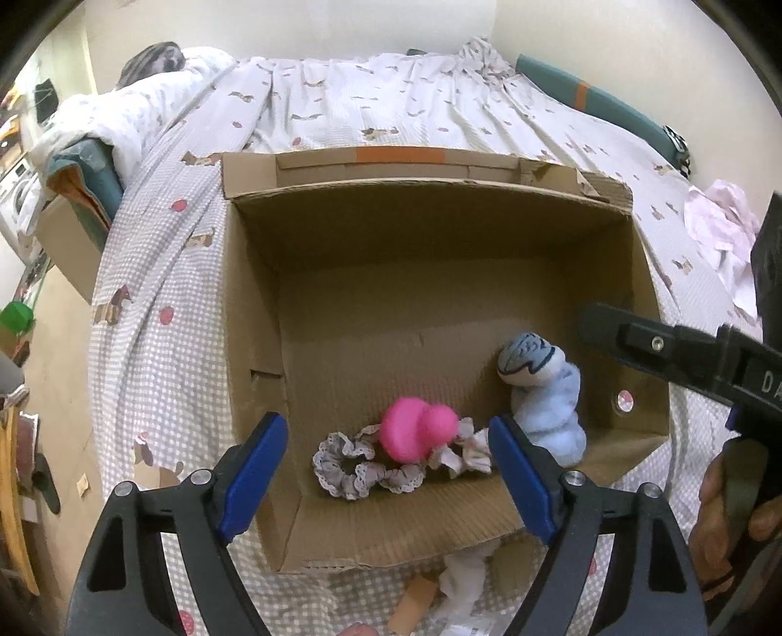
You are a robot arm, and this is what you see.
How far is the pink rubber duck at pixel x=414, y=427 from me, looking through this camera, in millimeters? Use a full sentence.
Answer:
From the viewpoint of this photo, the pink rubber duck at pixel x=414, y=427 is 200 millimeters away.
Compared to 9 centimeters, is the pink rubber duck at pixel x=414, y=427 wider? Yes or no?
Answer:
no
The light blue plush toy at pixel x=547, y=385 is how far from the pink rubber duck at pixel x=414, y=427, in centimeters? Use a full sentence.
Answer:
The distance of the pink rubber duck at pixel x=414, y=427 from the light blue plush toy at pixel x=547, y=385 is about 10.1 centimeters.
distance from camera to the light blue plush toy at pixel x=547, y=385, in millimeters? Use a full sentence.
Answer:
From the lens, the light blue plush toy at pixel x=547, y=385 is about 195 millimeters away.
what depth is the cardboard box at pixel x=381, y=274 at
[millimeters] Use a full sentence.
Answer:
The cardboard box at pixel x=381, y=274 has a depth from the camera of 245 millimeters.
